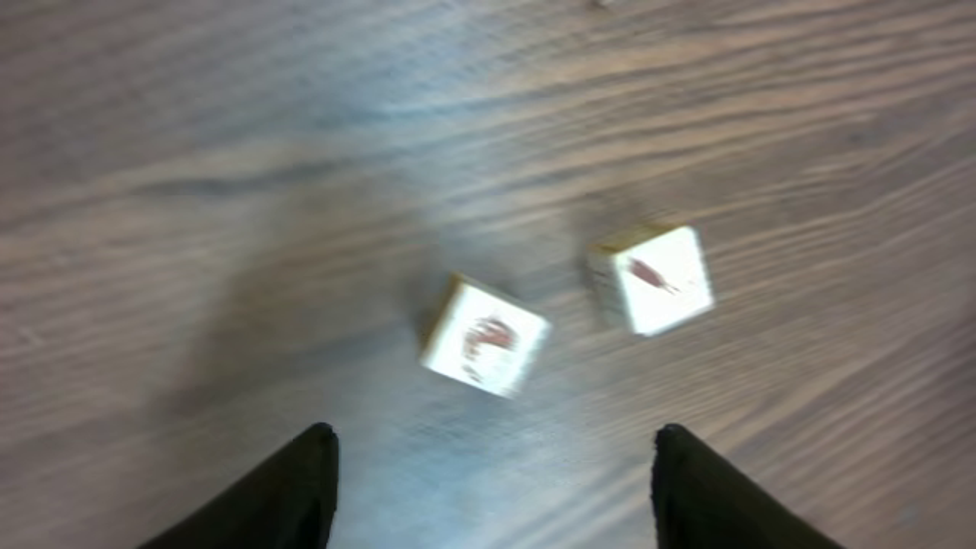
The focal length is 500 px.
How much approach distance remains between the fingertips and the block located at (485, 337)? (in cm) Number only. 6.2
